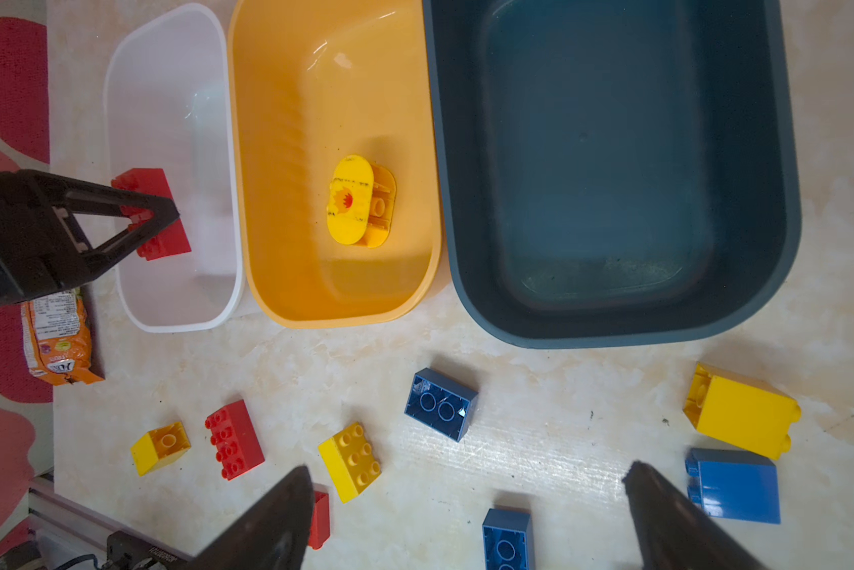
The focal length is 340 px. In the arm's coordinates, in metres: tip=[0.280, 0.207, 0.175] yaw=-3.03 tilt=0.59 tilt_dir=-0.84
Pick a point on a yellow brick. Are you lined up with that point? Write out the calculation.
Yellow brick: pixel (741, 410)
Where the gripper would land: (546, 364)
Offset right in the picture ≈ 0.107 m
Offset up in the picture ≈ -0.011 m
Picture right, in the arm's axes = (cos(yaw), sin(yaw)) = (cos(-3.03), sin(-3.03)) = (-0.994, -0.111)
Picture up, in the arm's axes = (-sin(yaw), cos(yaw)) = (0.111, -0.994)
Move = offset right × picture right + offset up × picture up = 0.107 × (-0.994, -0.111) + (-0.011) × (0.111, -0.994) = (-0.108, -0.001) m
New position = tip + move = (0.280, 0.207) + (-0.108, -0.001) = (0.172, 0.206) m
Distance to move = √((-0.108)² + (-0.001)²) = 0.108 m
Lined up (within 0.02 m)? 0.108 ≥ 0.02, so no
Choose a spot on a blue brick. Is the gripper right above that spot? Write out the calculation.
Blue brick: pixel (733, 486)
Where the gripper would land: (546, 364)
Offset right in the picture ≈ 0.109 m
Offset up in the picture ≈ -0.058 m
Picture right, in the arm's axes = (cos(yaw), sin(yaw)) = (cos(-3.03), sin(-3.03)) = (-0.994, -0.111)
Picture up, in the arm's axes = (-sin(yaw), cos(yaw)) = (0.111, -0.994)
Move = offset right × picture right + offset up × picture up = 0.109 × (-0.994, -0.111) + (-0.058) × (0.111, -0.994) = (-0.115, 0.046) m
New position = tip + move = (0.280, 0.207) + (-0.115, 0.046) = (0.165, 0.253) m
Distance to move = √((-0.115)² + 0.046²) = 0.124 m
Lined up (within 0.02 m)? 0.124 ≥ 0.02, so no
